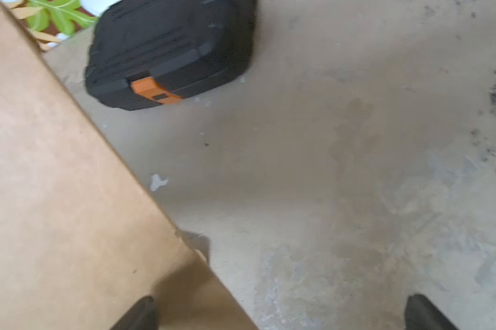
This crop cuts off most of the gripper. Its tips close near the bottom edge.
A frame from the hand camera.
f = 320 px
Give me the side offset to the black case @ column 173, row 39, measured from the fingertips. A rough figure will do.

5 in left.

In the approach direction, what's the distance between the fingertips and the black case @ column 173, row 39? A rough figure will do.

Roughly 12 in ahead of the tips.

